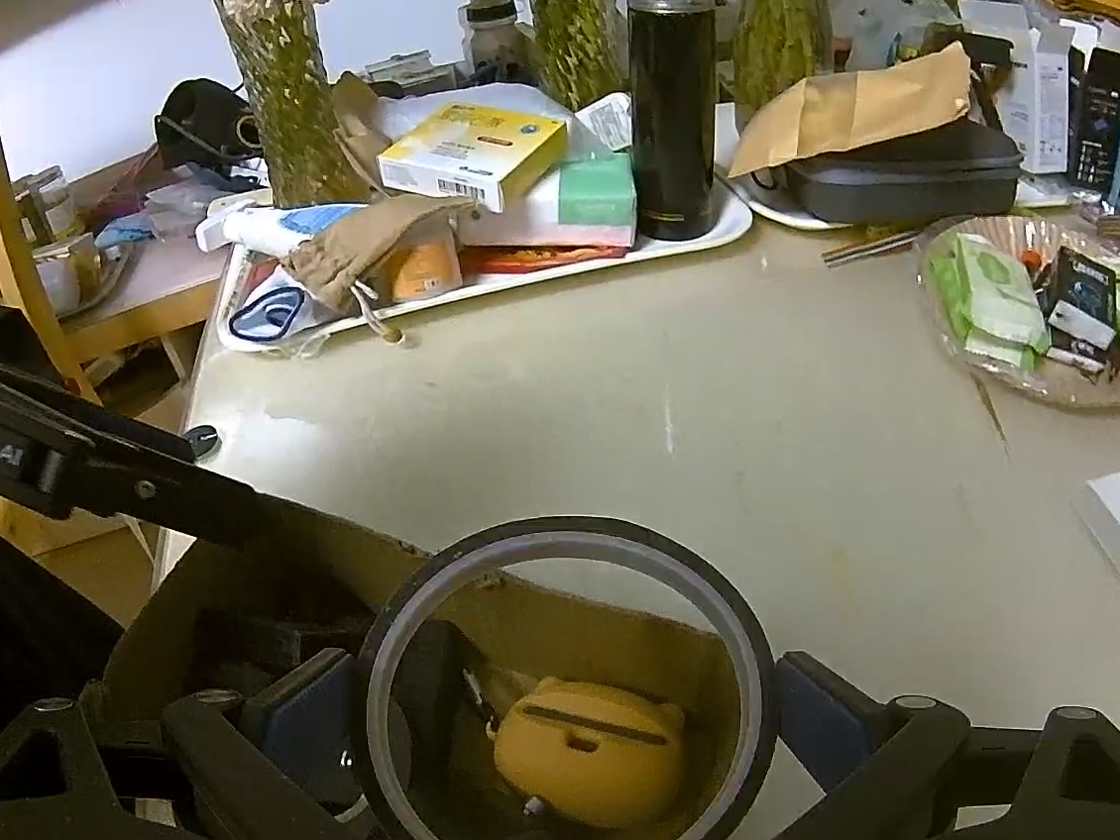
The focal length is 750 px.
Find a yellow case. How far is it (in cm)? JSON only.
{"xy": [593, 763], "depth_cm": 24.7}
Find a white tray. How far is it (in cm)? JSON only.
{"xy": [736, 223], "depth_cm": 56.2}
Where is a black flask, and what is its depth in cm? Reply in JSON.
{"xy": [669, 94], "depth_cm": 48.7}
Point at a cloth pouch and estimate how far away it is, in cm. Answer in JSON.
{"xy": [370, 238], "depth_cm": 47.7}
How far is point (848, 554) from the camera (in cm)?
35.6
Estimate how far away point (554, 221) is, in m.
0.535
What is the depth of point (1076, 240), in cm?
49.2
